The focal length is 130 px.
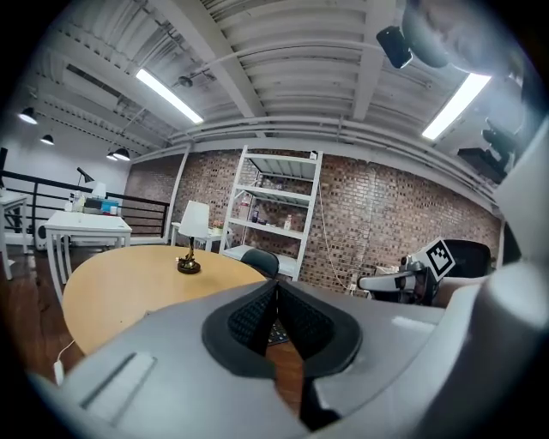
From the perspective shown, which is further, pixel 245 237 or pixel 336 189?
pixel 245 237

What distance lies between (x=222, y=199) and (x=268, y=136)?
1.528 metres

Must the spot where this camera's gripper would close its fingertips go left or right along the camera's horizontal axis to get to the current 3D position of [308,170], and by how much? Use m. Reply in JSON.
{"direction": "right", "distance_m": 0.423}

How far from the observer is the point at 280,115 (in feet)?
6.582

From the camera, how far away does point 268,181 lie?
7.216 feet

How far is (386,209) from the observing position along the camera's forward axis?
1.665m

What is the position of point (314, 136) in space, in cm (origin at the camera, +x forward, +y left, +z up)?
(204.7, -67.4, 144.6)

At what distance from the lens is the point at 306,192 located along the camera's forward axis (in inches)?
79.24

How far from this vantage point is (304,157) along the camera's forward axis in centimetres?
208.5

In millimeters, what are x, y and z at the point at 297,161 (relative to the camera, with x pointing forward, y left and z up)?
(1429, -240, 653)

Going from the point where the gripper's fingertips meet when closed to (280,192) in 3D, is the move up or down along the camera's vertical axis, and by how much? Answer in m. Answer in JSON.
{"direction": "up", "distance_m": 0.335}

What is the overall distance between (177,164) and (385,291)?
433.9 centimetres

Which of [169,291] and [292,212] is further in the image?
[292,212]

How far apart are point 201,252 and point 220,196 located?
5.611 ft

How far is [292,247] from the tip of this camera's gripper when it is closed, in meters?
1.947

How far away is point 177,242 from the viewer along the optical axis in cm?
261.7

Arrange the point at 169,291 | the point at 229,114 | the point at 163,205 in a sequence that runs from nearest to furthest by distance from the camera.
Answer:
the point at 169,291 → the point at 229,114 → the point at 163,205

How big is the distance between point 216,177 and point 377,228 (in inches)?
121.53

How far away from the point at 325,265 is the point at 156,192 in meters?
4.825

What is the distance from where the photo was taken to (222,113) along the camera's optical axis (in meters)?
2.081

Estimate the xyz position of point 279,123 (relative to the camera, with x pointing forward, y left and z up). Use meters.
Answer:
(1.945, -0.044, 1.635)

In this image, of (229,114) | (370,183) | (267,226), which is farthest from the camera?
(229,114)

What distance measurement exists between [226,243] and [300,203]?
48.14 inches

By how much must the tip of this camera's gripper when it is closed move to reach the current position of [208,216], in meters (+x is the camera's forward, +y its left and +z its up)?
(0.547, 0.382, 0.059)

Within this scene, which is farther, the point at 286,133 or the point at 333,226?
the point at 286,133

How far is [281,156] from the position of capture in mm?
1464

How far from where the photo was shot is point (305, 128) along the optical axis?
1723mm
